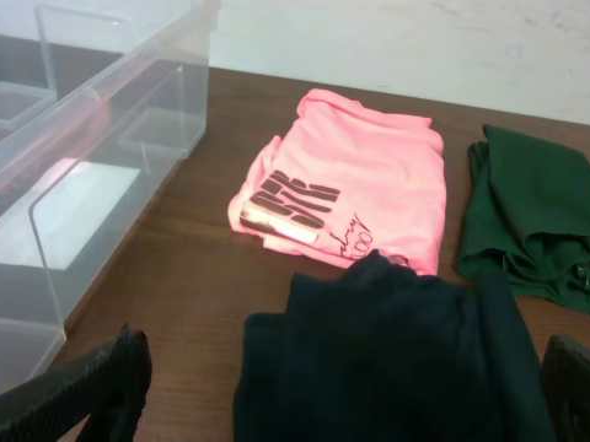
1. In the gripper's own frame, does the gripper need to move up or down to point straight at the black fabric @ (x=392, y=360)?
You'd move down.
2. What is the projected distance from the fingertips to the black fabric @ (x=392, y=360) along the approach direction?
113 millimeters from the fingertips.
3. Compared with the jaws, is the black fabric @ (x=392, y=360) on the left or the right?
Right, I think.
